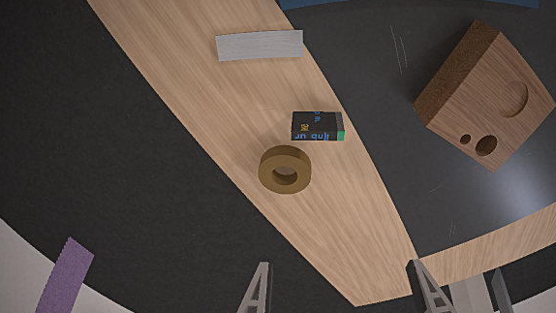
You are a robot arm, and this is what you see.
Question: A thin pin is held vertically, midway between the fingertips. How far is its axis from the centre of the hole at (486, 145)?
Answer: 18.4 cm.

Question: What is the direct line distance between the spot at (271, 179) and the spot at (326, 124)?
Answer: 10.5 cm.

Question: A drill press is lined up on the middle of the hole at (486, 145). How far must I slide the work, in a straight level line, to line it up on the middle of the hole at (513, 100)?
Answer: 6.1 cm.

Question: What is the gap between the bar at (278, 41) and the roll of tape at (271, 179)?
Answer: 10.8 cm.

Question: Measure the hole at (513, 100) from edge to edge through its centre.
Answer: 4.3 cm.

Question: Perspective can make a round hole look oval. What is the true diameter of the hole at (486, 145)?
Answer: 3.0 cm.

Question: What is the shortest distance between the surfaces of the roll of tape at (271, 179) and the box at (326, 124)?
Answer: 3.5 cm.

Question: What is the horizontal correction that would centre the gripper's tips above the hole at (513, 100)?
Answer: 19.2 cm.

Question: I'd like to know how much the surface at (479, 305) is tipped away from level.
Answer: 90 deg.

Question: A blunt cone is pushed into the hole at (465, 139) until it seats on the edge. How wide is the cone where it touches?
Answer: 1.4 cm.

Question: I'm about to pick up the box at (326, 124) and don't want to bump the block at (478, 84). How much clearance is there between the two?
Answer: 7.9 cm.

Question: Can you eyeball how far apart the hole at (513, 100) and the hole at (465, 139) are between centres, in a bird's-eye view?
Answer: 6.9 cm.

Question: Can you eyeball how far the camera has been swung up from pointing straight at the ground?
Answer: 39 deg.

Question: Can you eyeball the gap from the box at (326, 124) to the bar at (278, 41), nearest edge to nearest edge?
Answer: 6.2 cm.

